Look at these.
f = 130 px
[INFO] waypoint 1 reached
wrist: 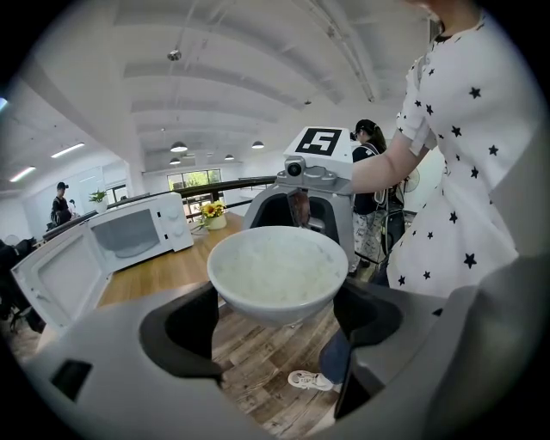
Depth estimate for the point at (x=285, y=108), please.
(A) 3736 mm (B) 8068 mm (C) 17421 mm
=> A
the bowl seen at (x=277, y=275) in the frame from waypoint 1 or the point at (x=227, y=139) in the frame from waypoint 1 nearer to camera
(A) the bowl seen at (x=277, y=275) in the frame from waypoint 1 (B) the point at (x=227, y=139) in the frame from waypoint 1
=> A
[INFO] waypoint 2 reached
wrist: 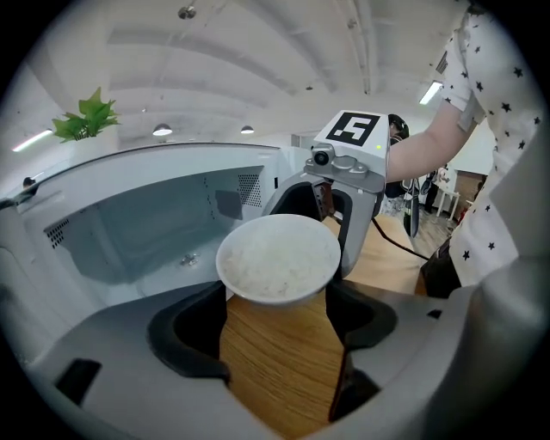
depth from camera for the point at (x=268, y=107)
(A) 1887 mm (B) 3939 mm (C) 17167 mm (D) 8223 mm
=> B
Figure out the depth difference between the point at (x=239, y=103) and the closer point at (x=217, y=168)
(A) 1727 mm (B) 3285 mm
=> B
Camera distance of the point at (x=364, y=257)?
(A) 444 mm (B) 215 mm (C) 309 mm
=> C
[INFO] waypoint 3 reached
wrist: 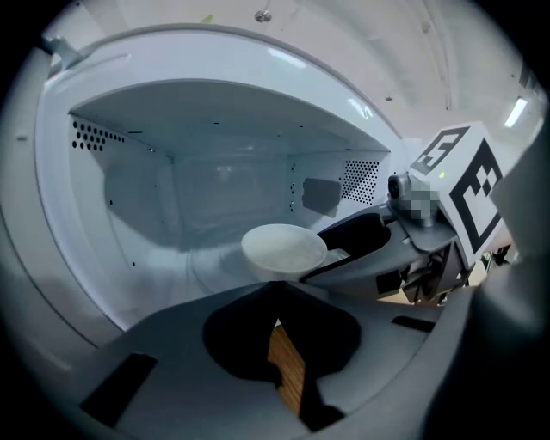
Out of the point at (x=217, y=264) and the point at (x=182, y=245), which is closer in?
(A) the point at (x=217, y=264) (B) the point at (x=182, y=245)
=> A
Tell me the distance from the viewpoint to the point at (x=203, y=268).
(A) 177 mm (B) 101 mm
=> A
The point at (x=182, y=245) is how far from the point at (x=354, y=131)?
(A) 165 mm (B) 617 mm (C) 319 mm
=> C
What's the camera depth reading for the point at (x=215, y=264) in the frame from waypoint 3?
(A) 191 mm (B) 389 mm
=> A
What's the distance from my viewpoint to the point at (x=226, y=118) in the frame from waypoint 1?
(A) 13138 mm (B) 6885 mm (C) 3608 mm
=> C
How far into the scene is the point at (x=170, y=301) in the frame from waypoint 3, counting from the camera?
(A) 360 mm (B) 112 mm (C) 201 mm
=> B
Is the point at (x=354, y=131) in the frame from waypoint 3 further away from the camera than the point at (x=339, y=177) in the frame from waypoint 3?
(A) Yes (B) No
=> B
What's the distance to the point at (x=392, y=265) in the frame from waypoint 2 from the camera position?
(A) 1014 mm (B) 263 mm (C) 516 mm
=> B
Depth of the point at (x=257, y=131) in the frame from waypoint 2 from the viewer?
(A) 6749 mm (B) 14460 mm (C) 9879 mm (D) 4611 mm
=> D
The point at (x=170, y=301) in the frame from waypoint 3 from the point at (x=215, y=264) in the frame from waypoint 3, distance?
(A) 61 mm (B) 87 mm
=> B
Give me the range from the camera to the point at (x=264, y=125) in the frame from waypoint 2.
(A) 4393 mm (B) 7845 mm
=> A
